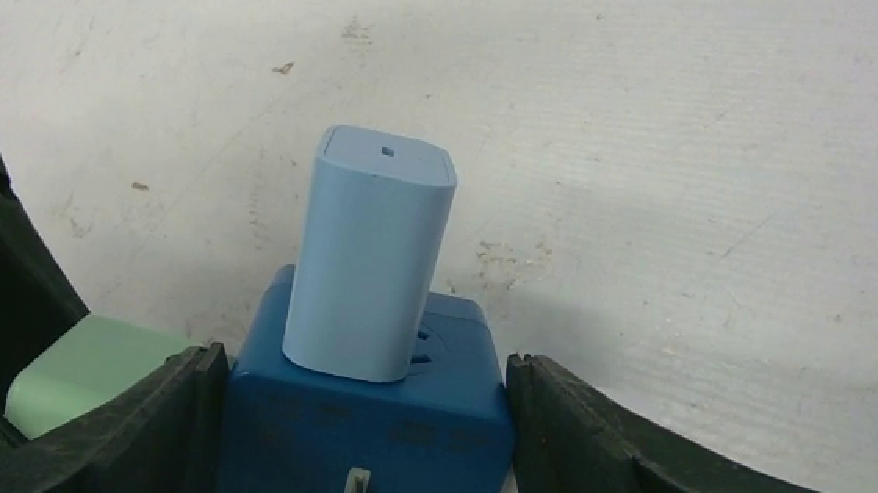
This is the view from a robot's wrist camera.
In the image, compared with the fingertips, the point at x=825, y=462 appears lower.
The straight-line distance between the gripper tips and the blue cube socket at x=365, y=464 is 2.3 centimeters.
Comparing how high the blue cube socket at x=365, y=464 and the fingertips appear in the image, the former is lower.
